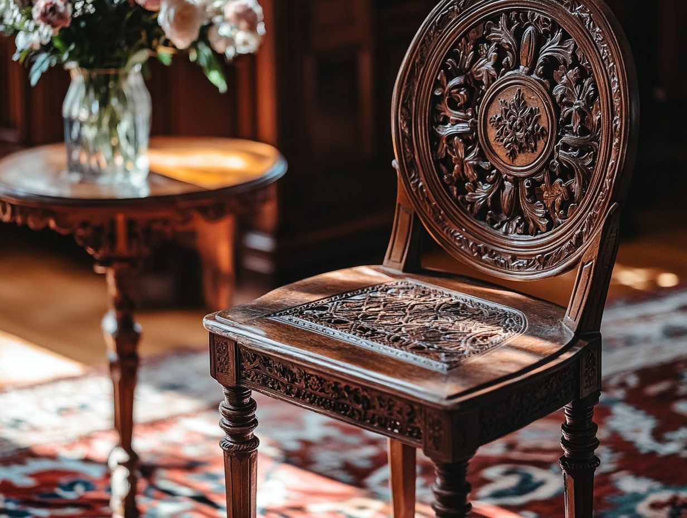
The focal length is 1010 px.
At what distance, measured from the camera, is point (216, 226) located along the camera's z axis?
3439 millimetres

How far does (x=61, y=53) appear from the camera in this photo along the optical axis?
2080 millimetres

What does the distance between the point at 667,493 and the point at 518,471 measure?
34cm

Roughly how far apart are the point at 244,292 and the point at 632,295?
57.0 inches

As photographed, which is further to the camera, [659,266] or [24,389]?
[659,266]

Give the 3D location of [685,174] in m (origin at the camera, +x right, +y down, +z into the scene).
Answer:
(1.87, -0.46, 5.50)

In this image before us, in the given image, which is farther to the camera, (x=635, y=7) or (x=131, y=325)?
(x=635, y=7)

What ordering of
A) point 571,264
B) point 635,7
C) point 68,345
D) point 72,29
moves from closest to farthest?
1. point 571,264
2. point 72,29
3. point 68,345
4. point 635,7

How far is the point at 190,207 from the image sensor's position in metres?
2.10

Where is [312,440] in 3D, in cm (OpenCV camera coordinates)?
(-8, 47, 261)

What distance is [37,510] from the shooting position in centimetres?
226

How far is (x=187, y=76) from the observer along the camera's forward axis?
3.65 m

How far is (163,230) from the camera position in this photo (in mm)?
2131

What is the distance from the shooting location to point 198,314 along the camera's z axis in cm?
359

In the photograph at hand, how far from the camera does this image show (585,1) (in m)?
1.60

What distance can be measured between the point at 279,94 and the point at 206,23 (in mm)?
1418

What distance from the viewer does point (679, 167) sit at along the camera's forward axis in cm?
551

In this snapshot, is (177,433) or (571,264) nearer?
(571,264)

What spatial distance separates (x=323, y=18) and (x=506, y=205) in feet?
7.03

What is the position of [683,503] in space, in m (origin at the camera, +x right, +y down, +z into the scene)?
(0.76, 0.55, 2.25)

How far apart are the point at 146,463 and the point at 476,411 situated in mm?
1295

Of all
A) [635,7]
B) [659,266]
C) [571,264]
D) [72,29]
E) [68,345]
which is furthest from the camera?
[635,7]

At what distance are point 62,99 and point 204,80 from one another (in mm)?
794
